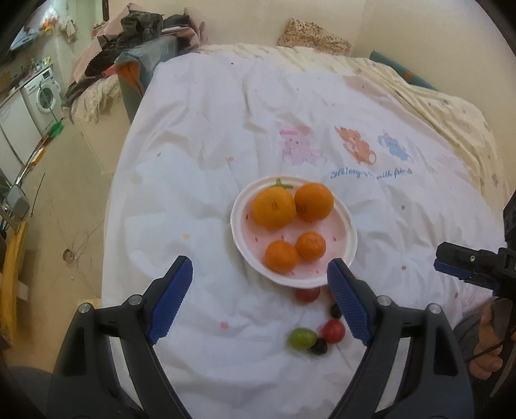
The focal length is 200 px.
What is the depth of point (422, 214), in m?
0.33
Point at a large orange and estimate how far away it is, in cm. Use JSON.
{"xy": [312, 198], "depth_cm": 28.7}
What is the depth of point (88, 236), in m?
0.71
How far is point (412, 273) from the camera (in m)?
0.26
